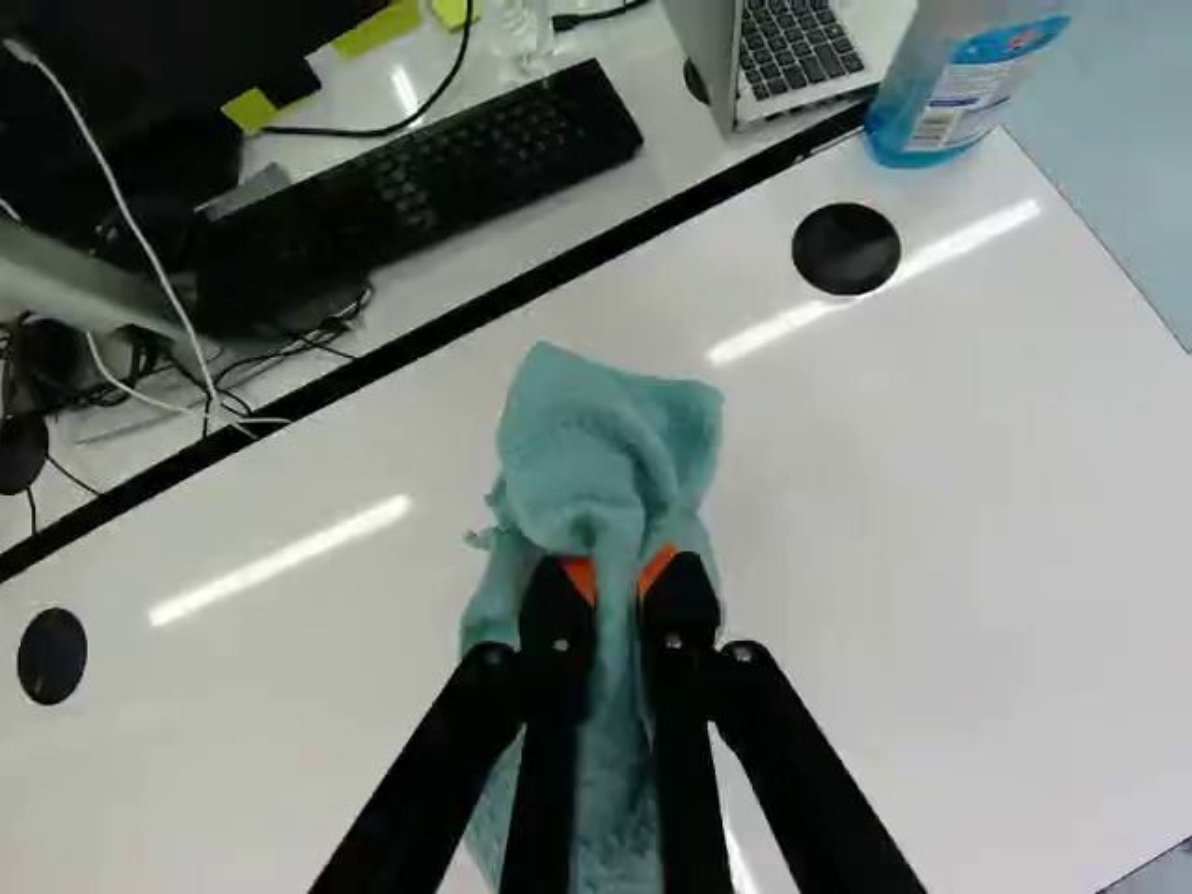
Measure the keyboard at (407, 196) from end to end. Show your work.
True size ≈ 42.9 cm
Edges: (200, 290), (621, 100)
Size in the image = √((621 − 200)² + (290 − 100)²) = 462 px
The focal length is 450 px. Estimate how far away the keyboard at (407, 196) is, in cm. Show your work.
Depth = focal length × true size / size in the image = 450 × 42.9 / 462 = 41.8 cm
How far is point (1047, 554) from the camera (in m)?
0.32
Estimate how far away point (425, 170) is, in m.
0.42
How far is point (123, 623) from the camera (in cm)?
39.8
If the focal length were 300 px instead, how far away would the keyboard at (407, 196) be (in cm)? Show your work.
Depth = focal length × true size / size in the image = 300 × 42.9 / 462 = 27.9 cm
